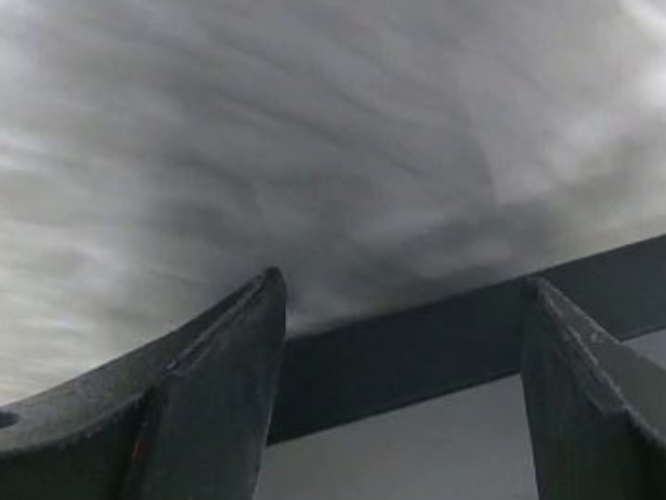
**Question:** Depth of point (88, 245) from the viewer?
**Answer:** Roughly 14.2 cm from the viewpoint.

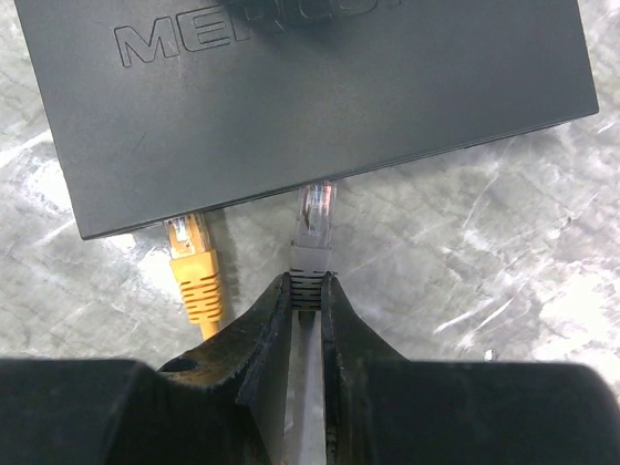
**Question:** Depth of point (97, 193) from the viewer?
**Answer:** Roughly 12.6 cm from the viewpoint.

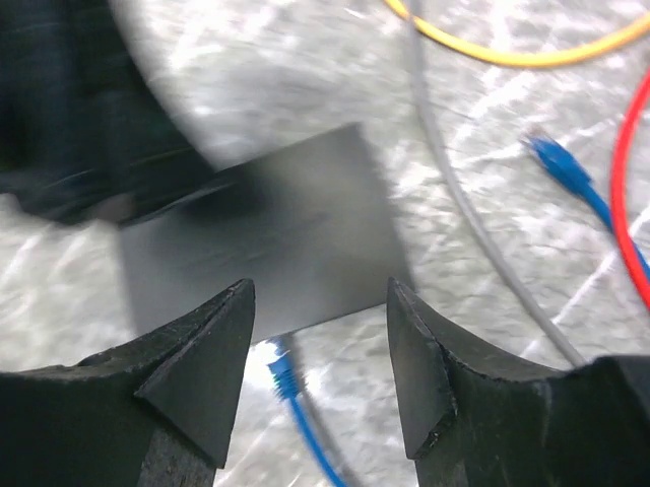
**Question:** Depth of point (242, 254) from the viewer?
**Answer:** Roughly 23.8 cm from the viewpoint.

